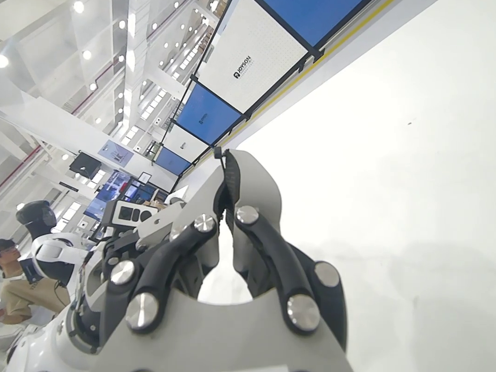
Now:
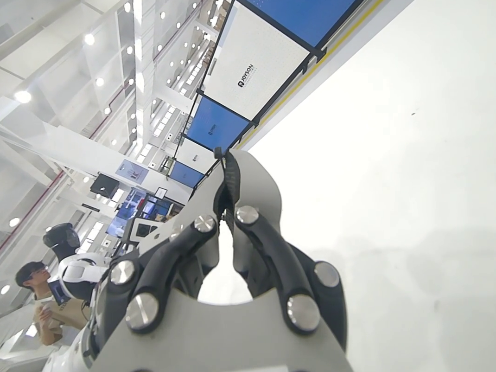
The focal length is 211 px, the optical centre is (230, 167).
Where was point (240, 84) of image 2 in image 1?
[236, 75]
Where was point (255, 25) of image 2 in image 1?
[256, 16]
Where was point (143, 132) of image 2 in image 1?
[129, 113]
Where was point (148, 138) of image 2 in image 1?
[135, 121]
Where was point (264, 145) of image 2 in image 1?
[257, 140]
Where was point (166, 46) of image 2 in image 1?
[161, 25]
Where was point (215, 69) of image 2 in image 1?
[211, 57]
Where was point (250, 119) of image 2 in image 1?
[242, 112]
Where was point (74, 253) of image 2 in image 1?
[49, 231]
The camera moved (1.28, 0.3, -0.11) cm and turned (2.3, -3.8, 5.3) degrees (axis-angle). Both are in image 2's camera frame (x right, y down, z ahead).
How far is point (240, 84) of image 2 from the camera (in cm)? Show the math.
Match in image 1: (236, 75)
Lens distortion: small
Without the rotation = (236, 75) rotated by (-2.3, 3.8, -5.3) degrees = (242, 84)
Parallax in x = 242 - 240 = 2 px, too small to triangulate
Estimated depth ≈ 260.5 cm
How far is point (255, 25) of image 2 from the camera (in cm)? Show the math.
Match in image 1: (256, 16)
Lens distortion: small
Without the rotation = (256, 16) rotated by (-2.3, 3.8, -5.3) degrees = (256, 25)
Parallax in x = 256 - 255 = 1 px, too small to triangulate
Estimated depth ≈ 203.0 cm
